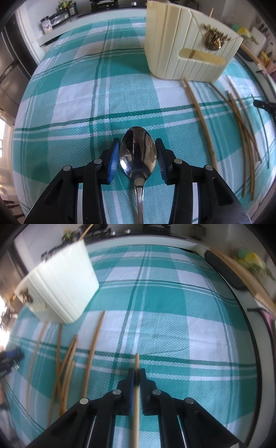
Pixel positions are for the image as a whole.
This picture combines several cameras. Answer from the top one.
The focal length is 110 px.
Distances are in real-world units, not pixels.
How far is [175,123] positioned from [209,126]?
0.197 feet

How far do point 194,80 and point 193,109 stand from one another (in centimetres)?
6.5

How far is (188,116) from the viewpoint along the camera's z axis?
0.14 m

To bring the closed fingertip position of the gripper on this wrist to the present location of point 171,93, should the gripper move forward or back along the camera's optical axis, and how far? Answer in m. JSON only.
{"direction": "forward", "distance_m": 0.031}

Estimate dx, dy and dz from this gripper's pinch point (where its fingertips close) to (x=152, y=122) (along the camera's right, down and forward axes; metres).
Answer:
(0.021, -0.024, 0.009)

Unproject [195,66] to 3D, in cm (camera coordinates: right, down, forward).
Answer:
(9.5, -7.8, 14.2)

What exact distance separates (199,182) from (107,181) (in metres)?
0.07

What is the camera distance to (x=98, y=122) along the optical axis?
13.7cm

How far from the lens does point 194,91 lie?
16.5cm

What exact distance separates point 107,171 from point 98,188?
0.060 ft

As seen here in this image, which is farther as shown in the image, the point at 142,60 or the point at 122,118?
the point at 142,60

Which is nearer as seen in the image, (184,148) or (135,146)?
(135,146)

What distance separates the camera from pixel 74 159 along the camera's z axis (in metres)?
0.11

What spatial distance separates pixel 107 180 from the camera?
2.53 inches

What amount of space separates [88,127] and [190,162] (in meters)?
0.14

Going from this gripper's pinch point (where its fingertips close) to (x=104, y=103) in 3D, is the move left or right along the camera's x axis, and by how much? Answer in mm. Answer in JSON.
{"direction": "left", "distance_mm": 47}

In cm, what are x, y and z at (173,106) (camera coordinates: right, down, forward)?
(5.4, -1.2, 15.1)

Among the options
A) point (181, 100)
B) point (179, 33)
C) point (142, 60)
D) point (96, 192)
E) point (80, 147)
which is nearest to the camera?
point (96, 192)

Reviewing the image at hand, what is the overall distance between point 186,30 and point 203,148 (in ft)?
0.51

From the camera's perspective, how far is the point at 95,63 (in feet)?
0.64

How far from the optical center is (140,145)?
0.327 ft

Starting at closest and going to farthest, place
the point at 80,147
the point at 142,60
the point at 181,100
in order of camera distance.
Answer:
the point at 80,147 → the point at 181,100 → the point at 142,60

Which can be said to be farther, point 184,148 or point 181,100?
point 181,100

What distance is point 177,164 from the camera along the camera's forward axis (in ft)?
0.24

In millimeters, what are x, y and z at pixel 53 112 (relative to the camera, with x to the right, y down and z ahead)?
(-144, -4, 142)

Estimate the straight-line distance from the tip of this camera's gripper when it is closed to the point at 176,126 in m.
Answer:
0.06

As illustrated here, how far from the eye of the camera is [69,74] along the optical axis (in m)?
0.18
